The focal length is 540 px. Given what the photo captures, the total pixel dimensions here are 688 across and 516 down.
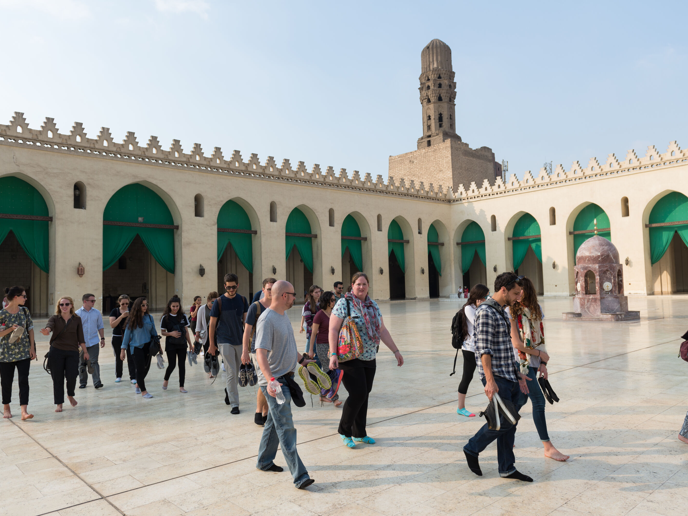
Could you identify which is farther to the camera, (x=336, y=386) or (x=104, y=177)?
(x=104, y=177)

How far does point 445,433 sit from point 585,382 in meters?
2.94

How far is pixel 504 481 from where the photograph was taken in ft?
12.3

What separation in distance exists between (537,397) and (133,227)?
21.9 metres

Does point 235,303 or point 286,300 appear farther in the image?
point 235,303

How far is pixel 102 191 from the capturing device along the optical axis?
2184cm

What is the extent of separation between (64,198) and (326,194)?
1292 cm

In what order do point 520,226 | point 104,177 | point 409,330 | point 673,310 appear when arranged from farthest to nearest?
point 520,226 → point 104,177 → point 673,310 → point 409,330

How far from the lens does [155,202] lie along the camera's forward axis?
78.5ft

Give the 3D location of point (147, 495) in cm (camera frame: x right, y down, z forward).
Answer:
(-133, 161, 369)

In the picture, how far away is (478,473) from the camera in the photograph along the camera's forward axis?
151 inches

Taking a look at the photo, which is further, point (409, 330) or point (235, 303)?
point (409, 330)

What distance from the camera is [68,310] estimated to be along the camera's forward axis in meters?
6.42

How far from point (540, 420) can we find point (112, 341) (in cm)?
676

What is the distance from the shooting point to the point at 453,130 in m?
42.6

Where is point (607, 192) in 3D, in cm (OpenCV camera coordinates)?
(1373, -339, 2800)

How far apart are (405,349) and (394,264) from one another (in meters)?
26.7

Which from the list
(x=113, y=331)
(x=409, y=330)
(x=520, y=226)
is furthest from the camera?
(x=520, y=226)

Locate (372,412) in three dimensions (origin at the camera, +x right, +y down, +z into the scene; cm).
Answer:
(31, 166, 582)

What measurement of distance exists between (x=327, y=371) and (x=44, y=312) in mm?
20494

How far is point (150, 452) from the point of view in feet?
15.1

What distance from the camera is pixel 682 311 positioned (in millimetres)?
17714

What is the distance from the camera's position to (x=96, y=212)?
21.7 meters
